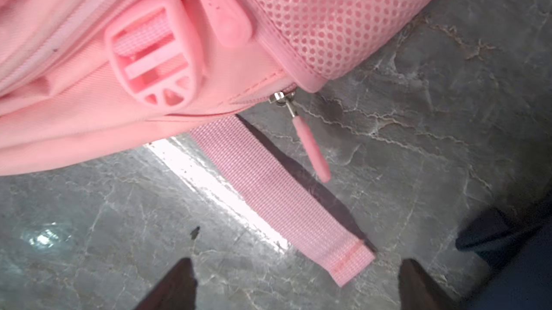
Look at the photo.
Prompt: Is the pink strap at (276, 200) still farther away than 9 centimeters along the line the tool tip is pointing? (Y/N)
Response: N

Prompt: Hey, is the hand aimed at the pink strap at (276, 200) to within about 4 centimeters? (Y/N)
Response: Y

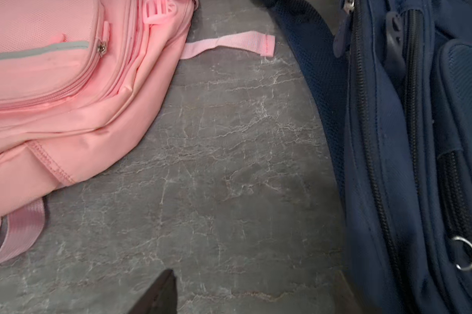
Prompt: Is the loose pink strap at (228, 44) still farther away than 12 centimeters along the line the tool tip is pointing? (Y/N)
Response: Y

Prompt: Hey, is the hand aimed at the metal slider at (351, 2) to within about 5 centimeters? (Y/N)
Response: N

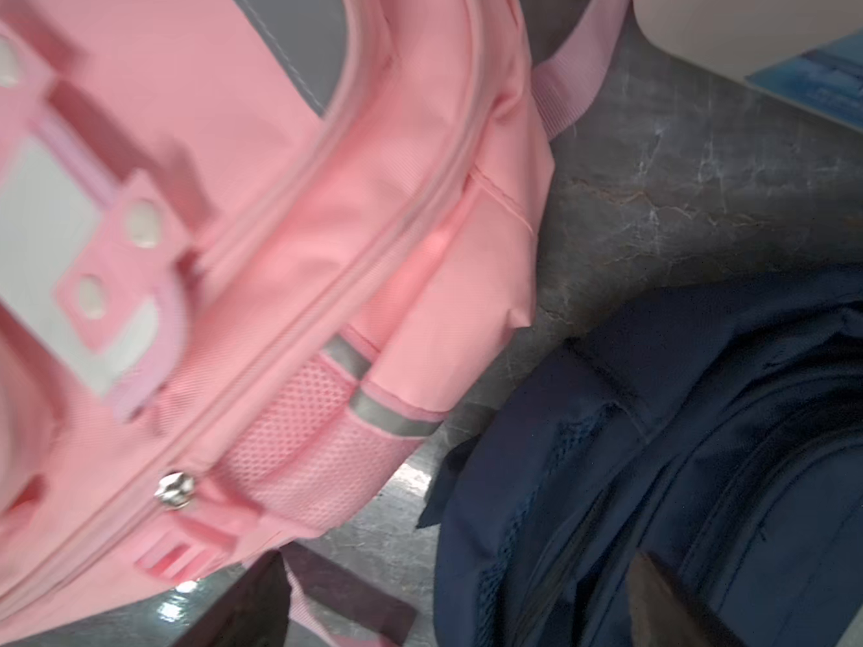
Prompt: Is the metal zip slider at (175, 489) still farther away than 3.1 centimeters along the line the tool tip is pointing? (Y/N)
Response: Y

